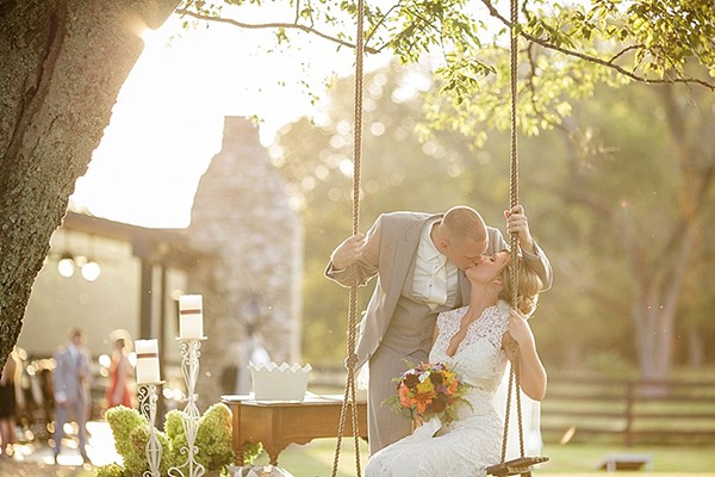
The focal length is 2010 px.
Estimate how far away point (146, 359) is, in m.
10.60
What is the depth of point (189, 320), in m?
10.60
